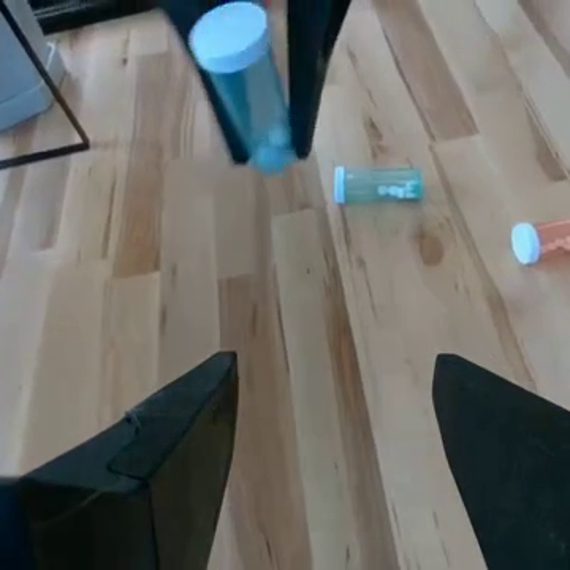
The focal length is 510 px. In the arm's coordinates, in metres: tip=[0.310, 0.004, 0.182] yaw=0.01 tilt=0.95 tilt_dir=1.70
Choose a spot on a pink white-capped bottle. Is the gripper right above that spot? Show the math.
Pink white-capped bottle: at (547, 239)
Where the gripper would land: (384, 530)
Gap right in the image ~ 0.122 m
Gap up in the image ~ 0.168 m
Image right, in the arm's axes = (cos(yaw), sin(yaw)) = (cos(0.01), sin(0.01)) = (1.000, 0.010)
Image up, in the arm's axes = (-sin(yaw), cos(yaw)) = (-0.010, 1.000)
Move = gap right * image right + gap up * image up = 0.122 * (1.000, 0.010) + 0.168 * (-0.010, 1.000) = (0.120, 0.169) m
Goal = tip + move = (0.310, 0.004) + (0.120, 0.169) = (0.430, 0.173) m
Distance to move = sqrt(0.120**2 + 0.169**2) = 0.207 m
Lined up (within 0.02 m)? 0.207 >= 0.02, so no
